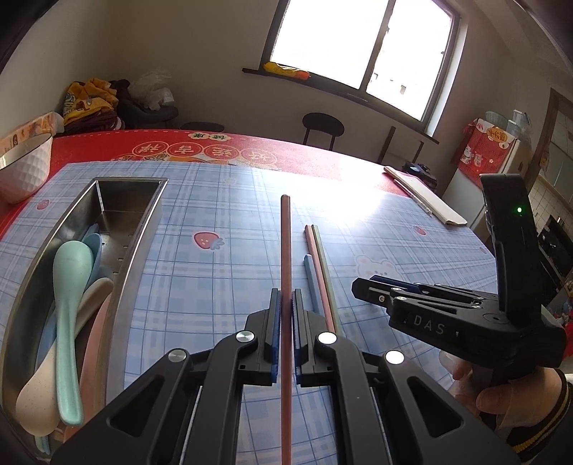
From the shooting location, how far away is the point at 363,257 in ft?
0.809

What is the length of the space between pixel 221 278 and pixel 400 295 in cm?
13.8

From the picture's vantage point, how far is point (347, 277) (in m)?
0.215

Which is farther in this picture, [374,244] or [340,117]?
[340,117]

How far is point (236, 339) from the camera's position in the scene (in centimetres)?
7.6

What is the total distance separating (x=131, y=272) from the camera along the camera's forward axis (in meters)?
0.119

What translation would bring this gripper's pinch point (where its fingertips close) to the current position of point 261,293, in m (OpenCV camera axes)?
(-0.018, 0.011, 0.045)

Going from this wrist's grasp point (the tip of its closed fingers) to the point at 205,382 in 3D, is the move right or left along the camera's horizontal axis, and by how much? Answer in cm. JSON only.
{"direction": "left", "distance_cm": 2.3}

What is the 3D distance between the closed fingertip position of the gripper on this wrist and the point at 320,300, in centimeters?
5.9

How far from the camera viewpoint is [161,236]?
191 millimetres

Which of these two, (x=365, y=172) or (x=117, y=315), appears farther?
(x=365, y=172)

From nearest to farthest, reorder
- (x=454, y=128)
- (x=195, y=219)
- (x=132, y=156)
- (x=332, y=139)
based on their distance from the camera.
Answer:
(x=195, y=219)
(x=132, y=156)
(x=332, y=139)
(x=454, y=128)

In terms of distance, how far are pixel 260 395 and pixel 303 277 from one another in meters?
0.113

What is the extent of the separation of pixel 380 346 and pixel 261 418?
0.374 ft

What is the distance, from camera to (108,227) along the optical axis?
0.176 m

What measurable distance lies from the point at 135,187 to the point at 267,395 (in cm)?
22.2

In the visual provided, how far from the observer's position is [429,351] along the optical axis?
16.0 centimetres

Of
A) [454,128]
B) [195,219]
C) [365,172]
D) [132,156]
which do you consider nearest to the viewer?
[195,219]

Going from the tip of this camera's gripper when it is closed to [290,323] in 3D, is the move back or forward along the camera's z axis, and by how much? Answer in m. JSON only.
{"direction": "back", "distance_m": 0.022}

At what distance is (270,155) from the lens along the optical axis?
1.399 ft

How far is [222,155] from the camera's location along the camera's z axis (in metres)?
0.374

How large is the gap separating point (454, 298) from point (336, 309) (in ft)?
0.335

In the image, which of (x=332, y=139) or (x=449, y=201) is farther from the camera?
(x=449, y=201)

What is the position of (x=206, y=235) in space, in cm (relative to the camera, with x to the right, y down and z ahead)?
(-7.8, -0.2, 20.9)

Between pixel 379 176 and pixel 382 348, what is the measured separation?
47.2cm

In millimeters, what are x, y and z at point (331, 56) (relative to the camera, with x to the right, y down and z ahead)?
(291, -1143, 1015)

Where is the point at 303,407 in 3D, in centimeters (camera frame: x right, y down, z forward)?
(1.2, 10.9, 11.1)
